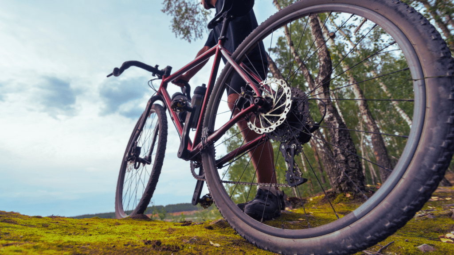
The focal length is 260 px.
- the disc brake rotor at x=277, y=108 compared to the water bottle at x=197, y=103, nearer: the disc brake rotor
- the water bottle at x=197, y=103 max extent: 17.7 cm
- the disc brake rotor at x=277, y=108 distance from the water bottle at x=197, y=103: 43.1 cm
